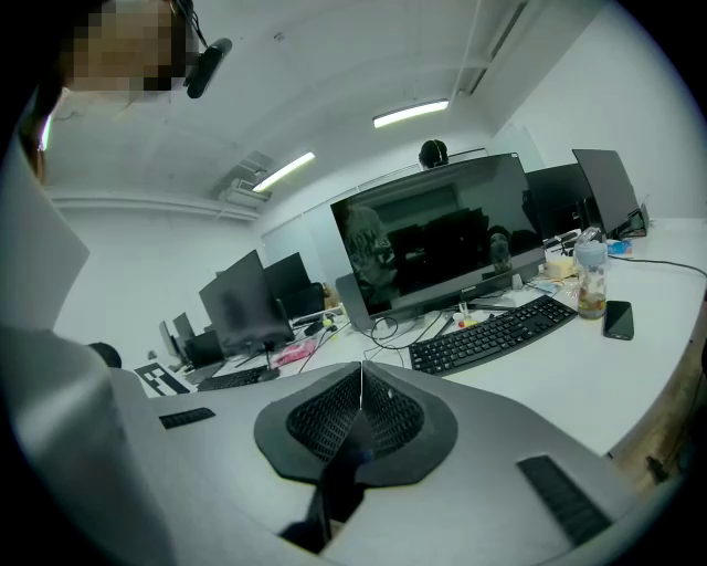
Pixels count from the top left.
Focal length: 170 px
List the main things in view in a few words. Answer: Monitors, keyboards, phone, bottle, cables, desks, ceiling lights
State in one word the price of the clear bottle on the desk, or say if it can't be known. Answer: Unknown
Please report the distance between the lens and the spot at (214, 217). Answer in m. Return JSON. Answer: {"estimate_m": 2.53}
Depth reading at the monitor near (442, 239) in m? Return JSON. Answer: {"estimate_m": 0.42}
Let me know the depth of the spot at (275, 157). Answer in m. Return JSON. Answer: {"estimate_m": 2.54}
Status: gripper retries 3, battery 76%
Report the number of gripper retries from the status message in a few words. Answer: 3 retries
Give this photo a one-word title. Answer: Office
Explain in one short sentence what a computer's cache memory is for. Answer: It keeps frequently used data close to the processor so it can be accessed faster.
